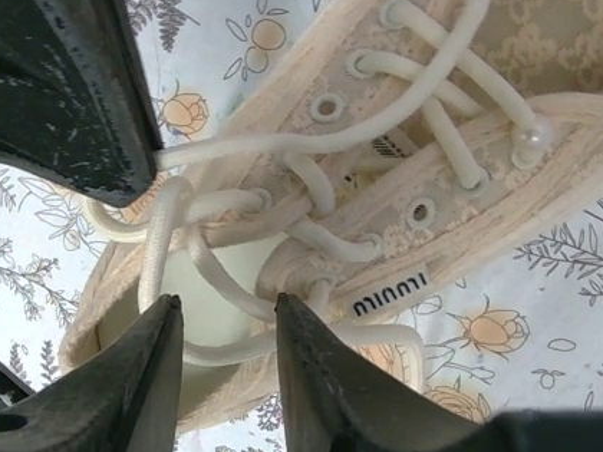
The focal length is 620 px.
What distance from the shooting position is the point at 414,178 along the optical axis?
0.160m

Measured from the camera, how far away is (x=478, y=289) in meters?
0.227

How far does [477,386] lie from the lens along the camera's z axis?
233 mm

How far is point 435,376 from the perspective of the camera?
0.236 metres

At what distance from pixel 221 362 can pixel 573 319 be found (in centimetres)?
12.5

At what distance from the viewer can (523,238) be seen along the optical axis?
0.602 ft

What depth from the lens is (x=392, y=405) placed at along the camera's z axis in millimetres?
82

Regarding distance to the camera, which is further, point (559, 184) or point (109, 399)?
point (559, 184)

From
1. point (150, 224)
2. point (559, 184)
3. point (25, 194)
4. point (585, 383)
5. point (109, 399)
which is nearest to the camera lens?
point (109, 399)

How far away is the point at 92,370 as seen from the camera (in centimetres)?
9.3

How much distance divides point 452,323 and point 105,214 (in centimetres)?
13.4

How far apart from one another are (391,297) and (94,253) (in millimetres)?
146

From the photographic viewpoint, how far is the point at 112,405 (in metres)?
0.079

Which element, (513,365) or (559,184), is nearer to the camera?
(559,184)

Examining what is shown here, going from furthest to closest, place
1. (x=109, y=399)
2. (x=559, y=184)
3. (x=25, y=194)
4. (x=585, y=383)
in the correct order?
(x=25, y=194) > (x=585, y=383) > (x=559, y=184) > (x=109, y=399)

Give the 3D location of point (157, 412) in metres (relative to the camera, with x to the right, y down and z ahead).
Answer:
(-0.024, 0.031, 0.100)

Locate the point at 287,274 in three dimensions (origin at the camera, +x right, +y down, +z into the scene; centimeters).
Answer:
(-0.4, 1.2, 15.9)

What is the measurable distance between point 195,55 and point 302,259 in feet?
0.380

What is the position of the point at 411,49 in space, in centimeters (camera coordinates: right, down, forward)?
(2.7, -4.5, 16.2)

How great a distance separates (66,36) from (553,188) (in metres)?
0.129

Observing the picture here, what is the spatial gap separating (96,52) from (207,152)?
44 millimetres

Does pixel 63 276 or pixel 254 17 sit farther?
pixel 63 276

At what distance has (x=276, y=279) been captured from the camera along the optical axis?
0.159 metres
